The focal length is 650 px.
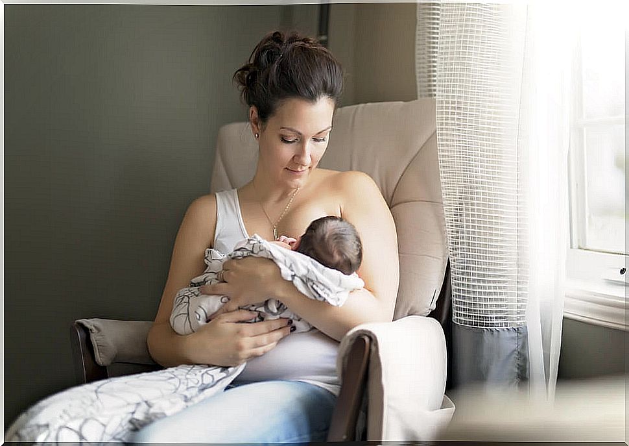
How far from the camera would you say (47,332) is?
1.32 m

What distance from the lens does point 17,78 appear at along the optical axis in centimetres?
130

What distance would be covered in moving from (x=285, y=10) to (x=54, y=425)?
893 mm

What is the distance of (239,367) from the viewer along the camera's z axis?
1196mm

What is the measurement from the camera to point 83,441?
1051 mm

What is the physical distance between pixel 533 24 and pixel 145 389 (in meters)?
1.00

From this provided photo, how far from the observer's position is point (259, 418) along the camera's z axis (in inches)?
44.3

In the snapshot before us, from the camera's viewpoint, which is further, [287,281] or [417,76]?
[417,76]

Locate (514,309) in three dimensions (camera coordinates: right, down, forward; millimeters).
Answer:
(400, 174, 1297)

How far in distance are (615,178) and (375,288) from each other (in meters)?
0.52

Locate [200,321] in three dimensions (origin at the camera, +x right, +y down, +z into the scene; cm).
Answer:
(-21, 18, 122)

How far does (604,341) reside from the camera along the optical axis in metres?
1.27

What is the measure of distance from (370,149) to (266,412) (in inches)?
24.7

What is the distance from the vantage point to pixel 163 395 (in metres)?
1.11

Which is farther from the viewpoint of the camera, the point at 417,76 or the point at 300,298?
the point at 417,76

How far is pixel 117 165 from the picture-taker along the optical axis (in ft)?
4.35

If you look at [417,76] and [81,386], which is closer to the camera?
[81,386]

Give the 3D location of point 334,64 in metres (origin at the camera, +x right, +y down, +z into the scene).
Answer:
(0.04, -0.31, 1.27)

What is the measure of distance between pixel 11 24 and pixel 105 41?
0.19 m

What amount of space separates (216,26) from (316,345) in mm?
675

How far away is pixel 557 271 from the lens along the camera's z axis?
1.27 meters
